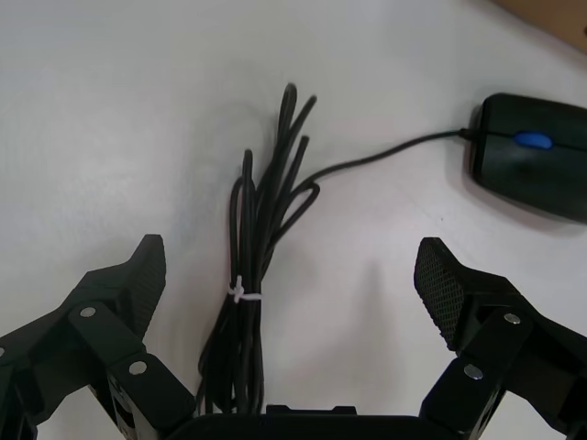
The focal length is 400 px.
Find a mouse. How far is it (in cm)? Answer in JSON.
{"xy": [556, 156], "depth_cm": 20.6}
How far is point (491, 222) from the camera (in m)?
0.219
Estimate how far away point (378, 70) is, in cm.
20.7
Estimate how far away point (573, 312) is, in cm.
23.0
